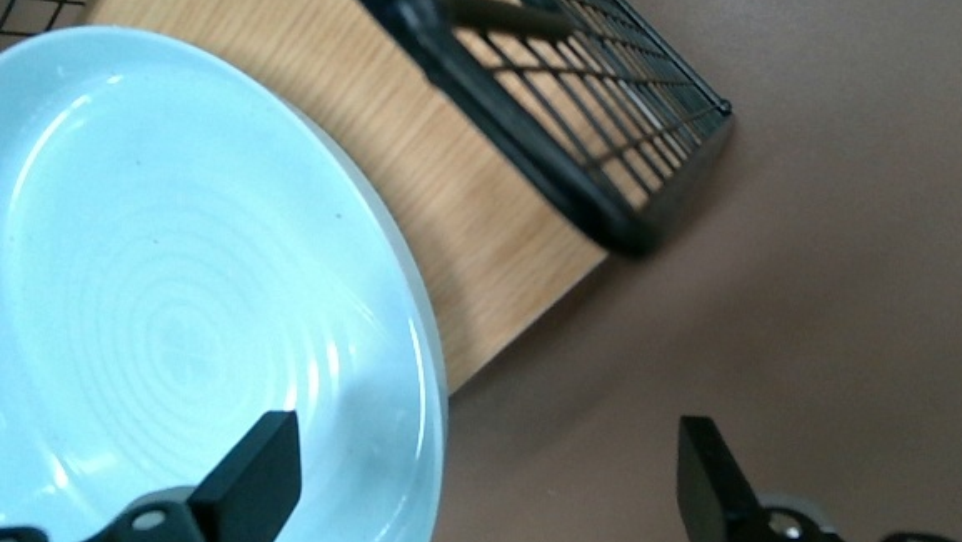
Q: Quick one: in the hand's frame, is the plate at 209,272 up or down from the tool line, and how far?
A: It's 27 mm up.
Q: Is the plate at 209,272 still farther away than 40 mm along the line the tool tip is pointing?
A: Yes
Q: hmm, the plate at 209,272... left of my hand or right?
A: Hmm, left.
